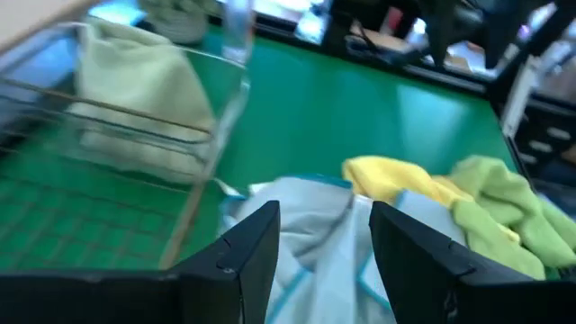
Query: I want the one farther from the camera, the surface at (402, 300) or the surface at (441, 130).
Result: The surface at (441, 130)
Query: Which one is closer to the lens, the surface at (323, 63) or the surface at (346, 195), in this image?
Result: The surface at (346, 195)
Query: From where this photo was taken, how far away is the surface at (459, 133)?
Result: 53.4 cm
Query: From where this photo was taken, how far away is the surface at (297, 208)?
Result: 34.7 cm
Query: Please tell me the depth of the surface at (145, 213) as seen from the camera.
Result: 33.1 cm
